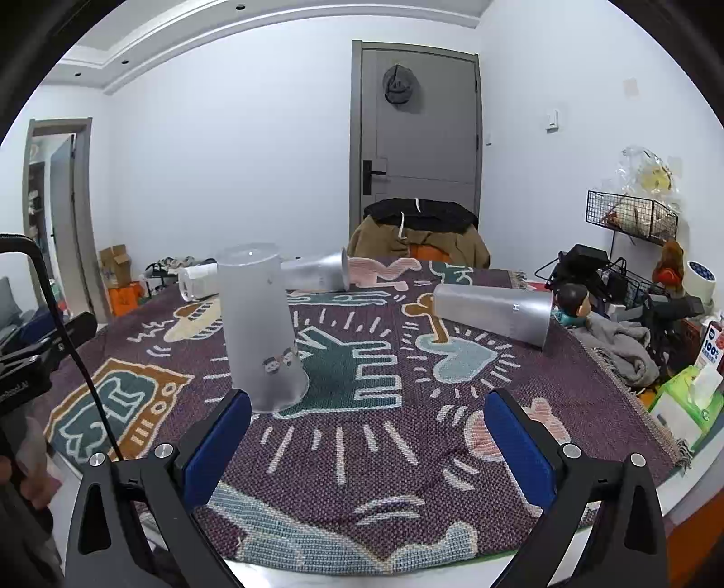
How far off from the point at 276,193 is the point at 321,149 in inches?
16.56

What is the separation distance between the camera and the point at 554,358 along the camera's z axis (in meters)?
0.323

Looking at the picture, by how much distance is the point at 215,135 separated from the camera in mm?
1478

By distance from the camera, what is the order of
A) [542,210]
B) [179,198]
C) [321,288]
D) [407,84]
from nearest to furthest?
[321,288]
[542,210]
[407,84]
[179,198]

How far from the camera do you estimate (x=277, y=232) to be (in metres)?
1.812

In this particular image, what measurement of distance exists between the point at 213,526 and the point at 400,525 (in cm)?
13.5

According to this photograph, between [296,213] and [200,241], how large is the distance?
0.806 meters

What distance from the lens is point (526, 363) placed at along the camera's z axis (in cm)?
32.1

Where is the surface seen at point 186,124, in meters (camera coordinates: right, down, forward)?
(-1.344, -1.400, 1.404)

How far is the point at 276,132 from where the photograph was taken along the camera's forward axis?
151.2cm

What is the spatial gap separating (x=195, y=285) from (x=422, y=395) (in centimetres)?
46.9

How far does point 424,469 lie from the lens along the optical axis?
0.193 meters

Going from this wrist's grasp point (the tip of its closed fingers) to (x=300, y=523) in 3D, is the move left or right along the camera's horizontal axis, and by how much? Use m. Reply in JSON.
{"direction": "left", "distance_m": 0.047}

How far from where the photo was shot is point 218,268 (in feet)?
0.698

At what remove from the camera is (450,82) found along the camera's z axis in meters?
1.350

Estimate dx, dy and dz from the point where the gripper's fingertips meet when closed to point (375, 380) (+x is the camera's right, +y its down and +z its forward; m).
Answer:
(0.009, 0.040, 0.173)

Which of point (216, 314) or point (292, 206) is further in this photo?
point (292, 206)

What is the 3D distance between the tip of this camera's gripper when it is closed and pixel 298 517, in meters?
0.122

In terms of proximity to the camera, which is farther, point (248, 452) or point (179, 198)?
point (179, 198)

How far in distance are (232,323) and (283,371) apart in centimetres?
6.6

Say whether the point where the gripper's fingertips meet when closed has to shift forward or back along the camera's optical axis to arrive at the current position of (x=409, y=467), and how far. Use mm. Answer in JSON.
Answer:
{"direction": "forward", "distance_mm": 66}

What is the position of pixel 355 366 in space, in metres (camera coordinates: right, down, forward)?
(-0.013, 0.065, 0.328)

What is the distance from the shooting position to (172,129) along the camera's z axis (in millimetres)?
1403

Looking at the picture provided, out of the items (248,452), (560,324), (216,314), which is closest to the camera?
(248,452)

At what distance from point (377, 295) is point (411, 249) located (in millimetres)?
707

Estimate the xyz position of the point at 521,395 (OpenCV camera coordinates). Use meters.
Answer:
(0.167, 0.090, 0.258)

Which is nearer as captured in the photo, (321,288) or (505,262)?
(321,288)
